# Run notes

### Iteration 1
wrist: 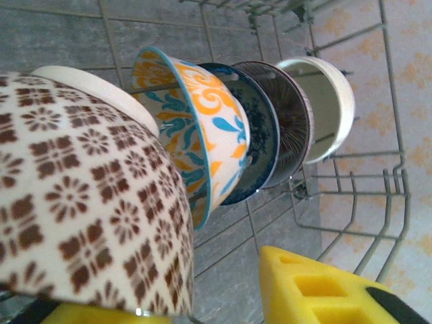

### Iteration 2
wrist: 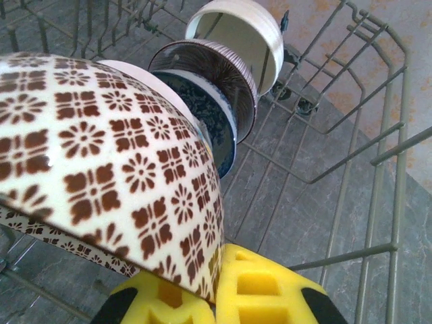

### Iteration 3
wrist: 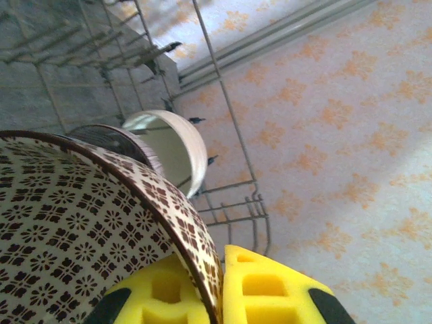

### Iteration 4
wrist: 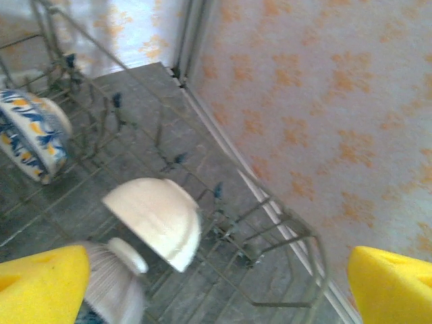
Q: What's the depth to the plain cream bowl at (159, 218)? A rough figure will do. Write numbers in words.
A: ten inches
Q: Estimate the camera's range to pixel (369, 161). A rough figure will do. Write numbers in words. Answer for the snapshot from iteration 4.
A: thirteen inches
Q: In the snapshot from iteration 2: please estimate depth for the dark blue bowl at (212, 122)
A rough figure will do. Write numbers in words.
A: eight inches
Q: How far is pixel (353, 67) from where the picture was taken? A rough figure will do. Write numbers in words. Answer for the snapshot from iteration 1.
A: twenty inches
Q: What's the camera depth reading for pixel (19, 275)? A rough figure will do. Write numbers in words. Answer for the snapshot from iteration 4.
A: three inches
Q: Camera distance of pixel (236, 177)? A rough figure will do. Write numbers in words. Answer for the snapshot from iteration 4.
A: eighteen inches
